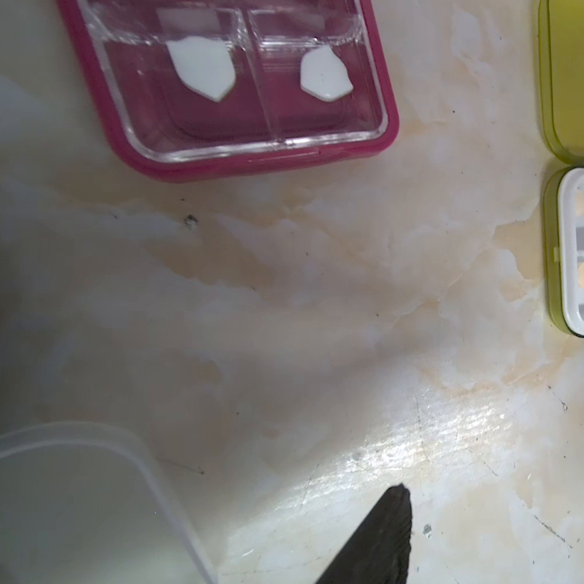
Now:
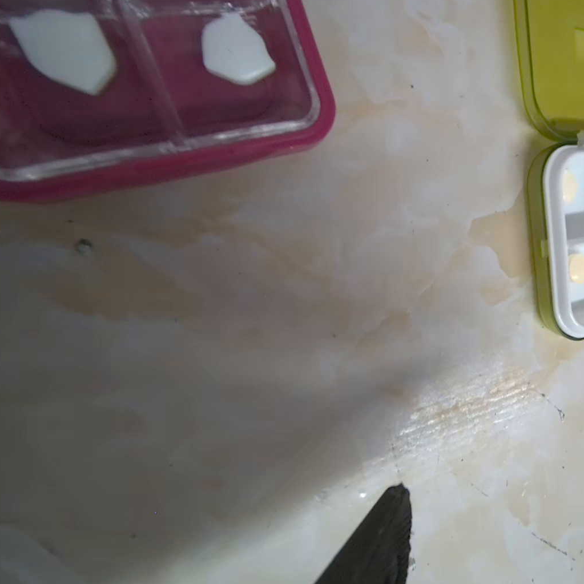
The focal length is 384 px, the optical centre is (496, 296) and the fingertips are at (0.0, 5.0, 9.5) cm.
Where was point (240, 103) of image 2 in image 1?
[322, 115]
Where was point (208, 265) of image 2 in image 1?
[282, 245]
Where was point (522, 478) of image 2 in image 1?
[527, 462]
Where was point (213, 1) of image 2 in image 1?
[311, 36]
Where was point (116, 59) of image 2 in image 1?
[237, 76]
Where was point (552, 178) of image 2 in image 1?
[566, 195]
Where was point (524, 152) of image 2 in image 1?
[542, 172]
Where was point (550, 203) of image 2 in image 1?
[563, 216]
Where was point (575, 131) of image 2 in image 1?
out of view
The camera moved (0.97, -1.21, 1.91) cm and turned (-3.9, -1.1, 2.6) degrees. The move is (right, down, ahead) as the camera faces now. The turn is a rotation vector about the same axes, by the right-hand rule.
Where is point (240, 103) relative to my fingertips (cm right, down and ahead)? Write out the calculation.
In image 1: (322, 115)
Lens distortion: small
Without the rotation = (322, 115) rotated by (3.9, 1.1, -2.6) degrees = (316, 92)
Parallax in x = 316 - 240 = 76 px
Pixels from centre = 316 - 496 = -180 px
Depth = (focal length · move right - pixels from centre · move ahead) / parallax = (384 · 0.97 - (-180) · 1.91) / 76 = (372.48 - (-343.8)) / 76 = 716.28 / 76 = 9.4 cm
Right of the camera ≈ -6.3 cm
Down from the camera ≈ -4.5 cm
From the fingertips = (right, down, depth) - fingertips = (-6.3, -4.5, 9.4) - (0.0, 5.0, 9.5) = (-6.3, -9.5, -0.1) cm
Would the fingertips close on that exact spot? no
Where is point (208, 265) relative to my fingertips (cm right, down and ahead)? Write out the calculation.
In image 1: (282, 245)
Lens distortion: small
Without the rotation = (282, 245) rotated by (3.9, 1.1, -2.6) degrees = (287, 228)
Parallax in x = 287 - 208 = 79 px
Pixels from centre = 287 - 496 = -209 px
Depth = (focal length · move right - pixels from centre · move ahead) / parallax = (384 · 0.97 - (-209) · 1.91) / 79 = (372.48 - (-399.19)) / 79 = 771.67 / 79 = 9.8 cm
Right of the camera = (x - centre x) · depth / focal length = (208 - 496) · 9.8 / 384 = -7.4 cm
Down from the camera = (y - centre y) · depth / focal length = (265 - 296) · 9.8 / 384 = -0.8 cm
From the fingertips = (right, down, depth) - fingertips = (-7.4, -0.8, 9.8) - (0.0, 5.0, 9.5) = (-7.4, -5.8, 0.3) cm
Would the fingertips close on that exact spot? no
